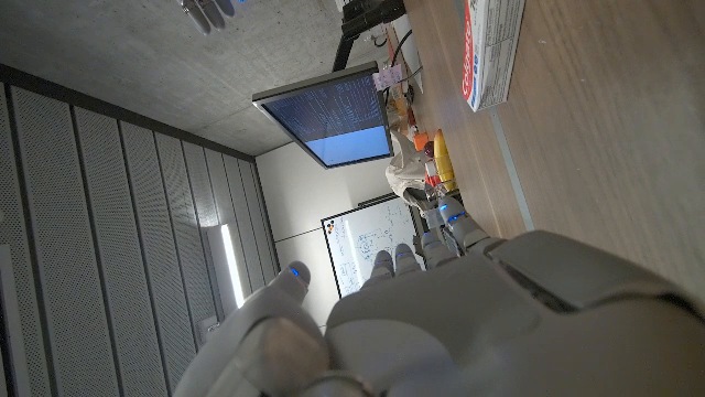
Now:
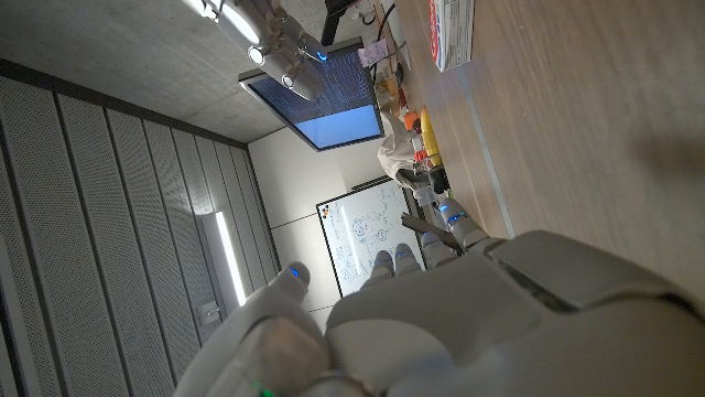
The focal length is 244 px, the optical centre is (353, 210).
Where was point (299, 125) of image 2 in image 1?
[309, 143]
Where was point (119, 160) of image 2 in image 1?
[129, 171]
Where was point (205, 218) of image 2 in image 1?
[210, 230]
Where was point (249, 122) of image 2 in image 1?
[258, 136]
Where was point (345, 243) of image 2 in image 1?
[349, 259]
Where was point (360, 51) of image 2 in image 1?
[375, 75]
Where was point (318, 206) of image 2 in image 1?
[323, 221]
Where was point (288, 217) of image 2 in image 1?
[292, 231]
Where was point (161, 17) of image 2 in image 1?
[179, 35]
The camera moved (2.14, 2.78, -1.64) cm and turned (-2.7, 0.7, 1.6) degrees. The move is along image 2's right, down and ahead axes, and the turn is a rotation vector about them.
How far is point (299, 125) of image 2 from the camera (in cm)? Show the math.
Same point in image 1: (309, 143)
Lens distortion: small
Corrected for the turn = (309, 143) rotated by (2.7, -0.7, -1.6) degrees = (303, 132)
Disparity in y = 132 - 125 = 7 px, too small to triangulate
Estimated depth ≈ 100.7 cm
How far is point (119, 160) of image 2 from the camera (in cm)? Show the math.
Same point in image 1: (129, 171)
Lens distortion: small
Corrected for the turn = (129, 171) rotated by (2.7, -0.7, -1.6) degrees = (120, 165)
Disparity in y = 165 - 160 = 5 px, too small to triangulate
Estimated depth ≈ 136.3 cm
